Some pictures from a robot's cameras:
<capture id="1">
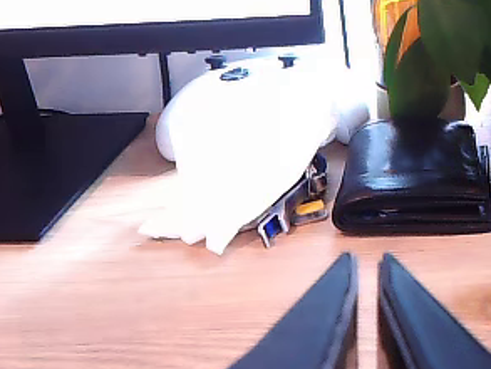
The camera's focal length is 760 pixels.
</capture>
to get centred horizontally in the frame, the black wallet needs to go left.
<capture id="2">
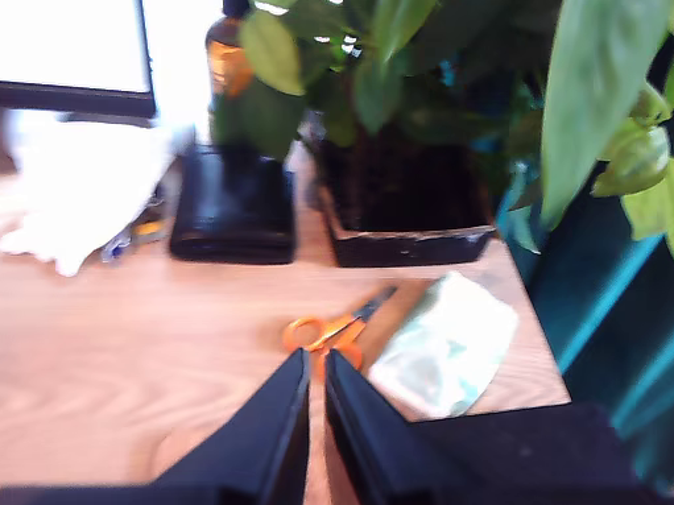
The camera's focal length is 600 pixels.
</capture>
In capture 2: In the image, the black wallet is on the left.
